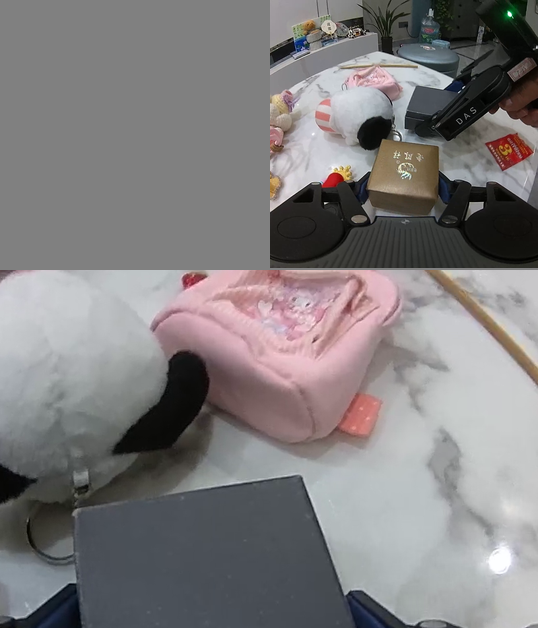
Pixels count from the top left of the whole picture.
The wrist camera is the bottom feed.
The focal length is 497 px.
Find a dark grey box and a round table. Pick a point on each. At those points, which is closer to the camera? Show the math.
Dark grey box: pixel (213, 596), depth ≈ 12.3 cm
Round table: pixel (477, 458), depth ≈ 20.6 cm
Comparison: 12.3 < 20.6
Answer: dark grey box
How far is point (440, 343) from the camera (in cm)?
25.1
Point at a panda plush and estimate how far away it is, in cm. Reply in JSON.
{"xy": [54, 392], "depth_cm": 14.2}
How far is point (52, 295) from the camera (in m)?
0.155
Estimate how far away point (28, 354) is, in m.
0.141
